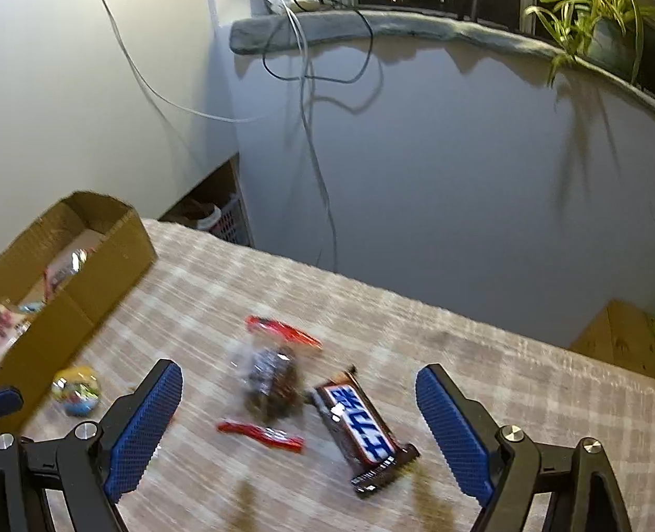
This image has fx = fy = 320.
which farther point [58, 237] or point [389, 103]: point [389, 103]
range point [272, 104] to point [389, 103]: 249 millimeters
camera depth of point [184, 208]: 723 millimeters
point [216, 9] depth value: 477 millimeters
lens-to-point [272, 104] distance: 610 millimeters
